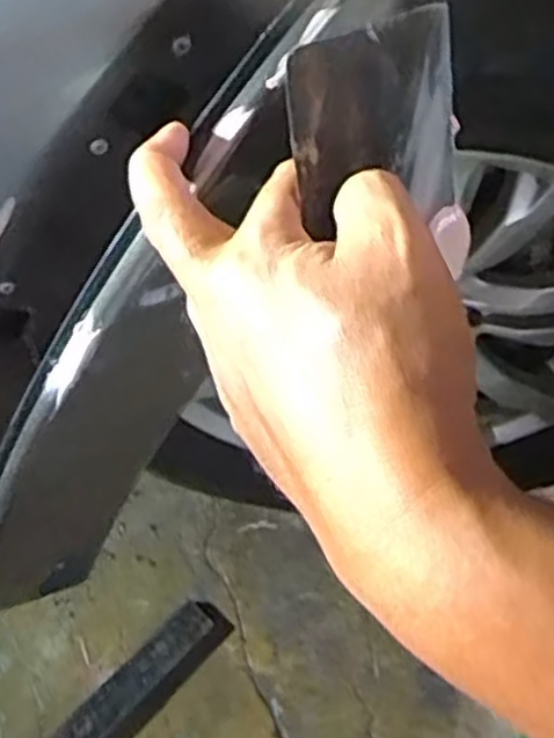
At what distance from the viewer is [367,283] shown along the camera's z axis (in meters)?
0.239

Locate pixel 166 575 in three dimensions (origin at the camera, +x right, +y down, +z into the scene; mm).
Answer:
(-135, 249, 1067)

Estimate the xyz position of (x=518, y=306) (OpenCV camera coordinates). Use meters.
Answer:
(0.216, -0.057, 0.787)

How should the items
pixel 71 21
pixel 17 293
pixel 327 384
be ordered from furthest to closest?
pixel 17 293
pixel 71 21
pixel 327 384

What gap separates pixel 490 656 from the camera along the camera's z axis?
0.214 m

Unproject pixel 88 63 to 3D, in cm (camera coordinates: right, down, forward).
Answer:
(-7.7, -12.6, 34.4)

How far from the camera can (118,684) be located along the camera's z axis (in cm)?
99.7

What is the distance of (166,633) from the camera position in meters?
1.025

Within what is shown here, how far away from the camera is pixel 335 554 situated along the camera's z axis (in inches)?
9.58

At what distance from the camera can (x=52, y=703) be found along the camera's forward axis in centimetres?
98.2

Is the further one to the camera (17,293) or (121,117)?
(17,293)

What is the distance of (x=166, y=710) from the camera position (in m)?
1.014

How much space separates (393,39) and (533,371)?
0.688m

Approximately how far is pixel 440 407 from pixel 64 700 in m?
0.884

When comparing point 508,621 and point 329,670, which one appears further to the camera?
point 329,670

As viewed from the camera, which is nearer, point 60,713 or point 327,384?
point 327,384

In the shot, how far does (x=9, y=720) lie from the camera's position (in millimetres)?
972

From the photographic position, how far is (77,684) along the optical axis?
996mm

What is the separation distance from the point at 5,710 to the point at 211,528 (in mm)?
307

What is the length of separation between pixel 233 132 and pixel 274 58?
0.102 ft

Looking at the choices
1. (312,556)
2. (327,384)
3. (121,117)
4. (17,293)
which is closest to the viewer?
(327,384)

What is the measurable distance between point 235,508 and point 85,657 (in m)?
0.249

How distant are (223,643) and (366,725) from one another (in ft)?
0.598
